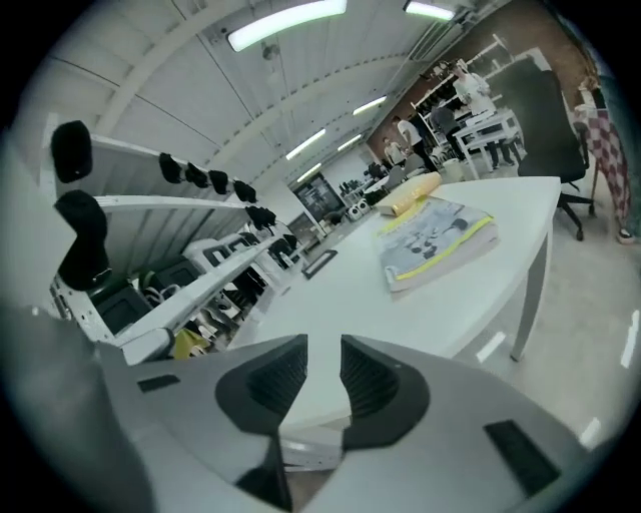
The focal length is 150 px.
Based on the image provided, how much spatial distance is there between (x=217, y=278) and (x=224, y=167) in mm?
3140

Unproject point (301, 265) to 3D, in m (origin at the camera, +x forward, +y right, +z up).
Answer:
(1.767, -0.250, -0.059)

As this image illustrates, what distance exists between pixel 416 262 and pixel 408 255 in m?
0.026

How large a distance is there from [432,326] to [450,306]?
32 mm

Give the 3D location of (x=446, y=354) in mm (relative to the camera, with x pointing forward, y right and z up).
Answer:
(106, 117, -89)

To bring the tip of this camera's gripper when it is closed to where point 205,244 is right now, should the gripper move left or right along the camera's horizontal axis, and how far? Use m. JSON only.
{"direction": "left", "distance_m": 0.725}

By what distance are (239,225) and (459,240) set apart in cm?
192.4

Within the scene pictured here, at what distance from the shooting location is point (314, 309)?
14.11 inches

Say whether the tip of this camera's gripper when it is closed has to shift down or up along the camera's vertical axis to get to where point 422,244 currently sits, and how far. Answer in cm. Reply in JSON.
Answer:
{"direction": "up", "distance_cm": 7.9}

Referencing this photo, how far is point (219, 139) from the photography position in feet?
5.757

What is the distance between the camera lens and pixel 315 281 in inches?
19.66

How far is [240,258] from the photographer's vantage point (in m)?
0.771

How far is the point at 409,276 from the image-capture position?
0.209 m

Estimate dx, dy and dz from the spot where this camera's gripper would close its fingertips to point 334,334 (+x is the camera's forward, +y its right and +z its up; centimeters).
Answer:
(13.7, 2.5, -7.4)

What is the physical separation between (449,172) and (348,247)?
2.848 meters

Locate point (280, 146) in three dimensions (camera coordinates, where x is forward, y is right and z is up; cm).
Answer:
(324.6, -107.2, 287.1)

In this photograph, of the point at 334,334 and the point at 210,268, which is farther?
the point at 210,268

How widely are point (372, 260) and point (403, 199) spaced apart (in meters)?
0.245

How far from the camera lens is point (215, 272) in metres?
0.541

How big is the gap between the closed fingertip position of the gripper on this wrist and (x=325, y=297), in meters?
0.269

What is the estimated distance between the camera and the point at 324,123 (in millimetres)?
3342

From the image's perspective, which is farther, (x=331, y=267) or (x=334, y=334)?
(x=331, y=267)

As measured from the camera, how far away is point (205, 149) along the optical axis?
1.712m

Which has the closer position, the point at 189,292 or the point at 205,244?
the point at 189,292

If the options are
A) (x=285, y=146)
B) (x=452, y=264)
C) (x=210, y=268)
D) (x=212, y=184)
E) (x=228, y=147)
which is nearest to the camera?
(x=452, y=264)

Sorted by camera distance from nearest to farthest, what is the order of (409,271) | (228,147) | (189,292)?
(409,271), (189,292), (228,147)

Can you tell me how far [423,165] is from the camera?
2.267m
